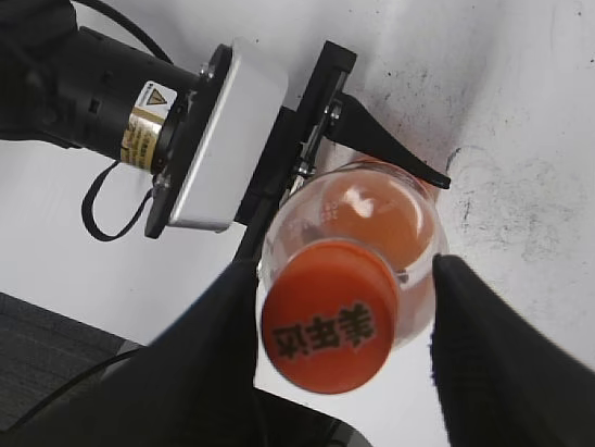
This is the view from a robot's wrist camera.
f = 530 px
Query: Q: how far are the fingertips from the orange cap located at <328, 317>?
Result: 0.011 m
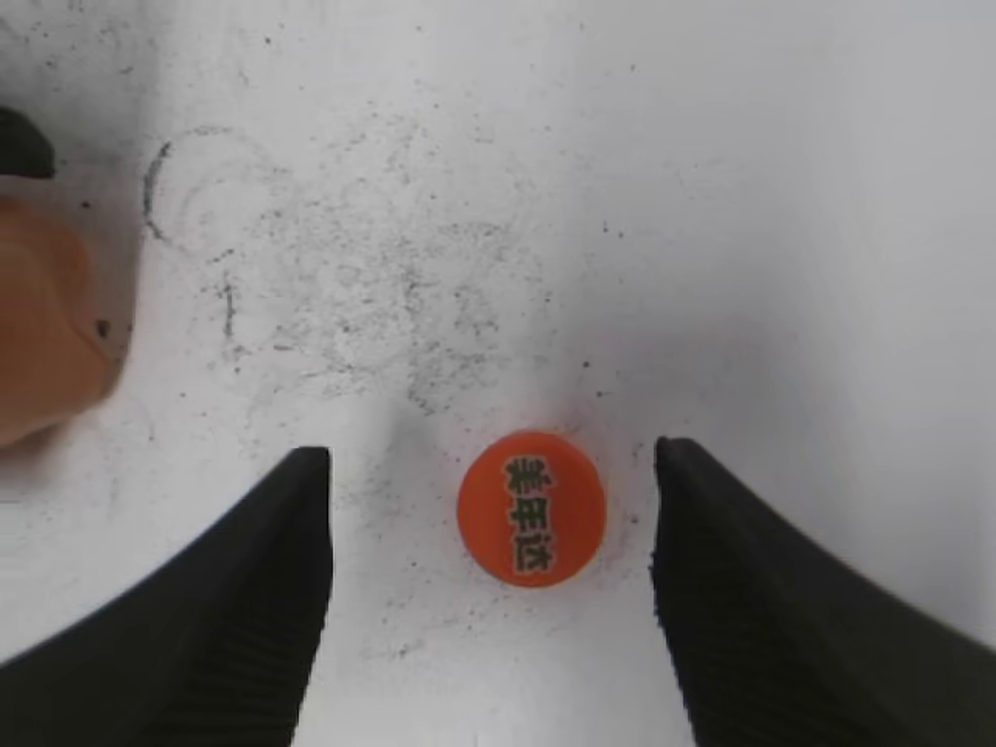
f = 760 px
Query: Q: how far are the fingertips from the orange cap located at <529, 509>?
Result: 0.024 m
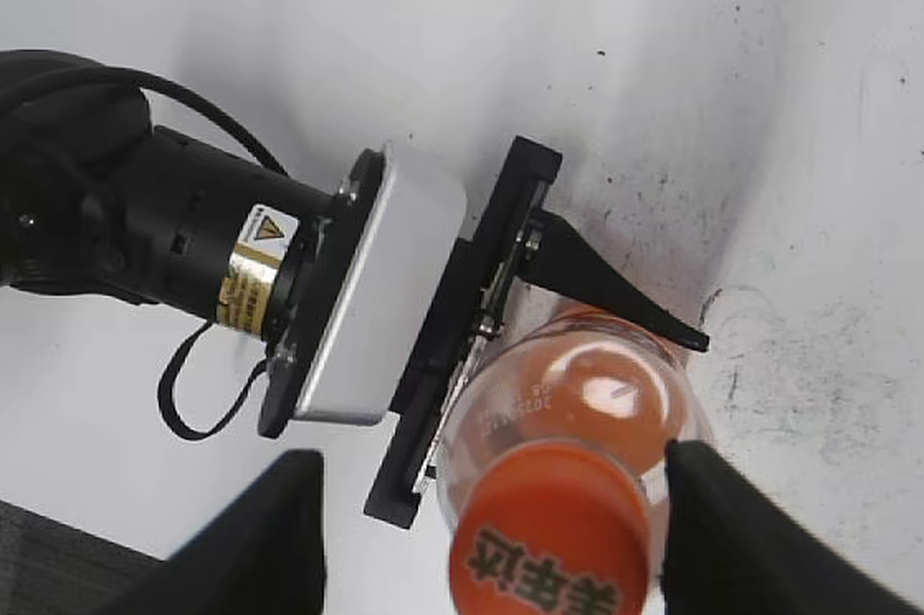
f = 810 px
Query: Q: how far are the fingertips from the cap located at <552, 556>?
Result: 0.014 m
